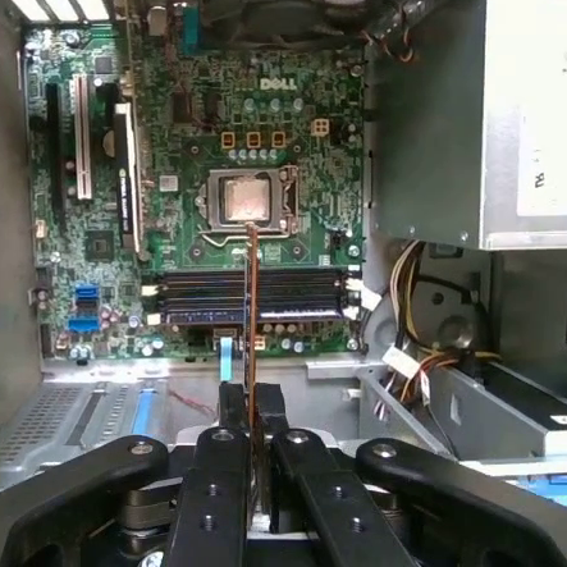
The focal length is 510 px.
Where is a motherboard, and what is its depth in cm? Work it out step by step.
Pixel: (170, 145)
Opposite edges: (30, 190), (361, 181)
Span in the image = √((361 - 30)² + (190 - 181)²) = 331 px
Real span ≈ 24.4 cm
Distance = focal length · real span / span in the image = 510 · 24.4 / 331 = 37.6 cm
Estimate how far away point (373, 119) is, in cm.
37.9
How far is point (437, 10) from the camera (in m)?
0.273
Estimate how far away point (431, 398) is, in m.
0.374
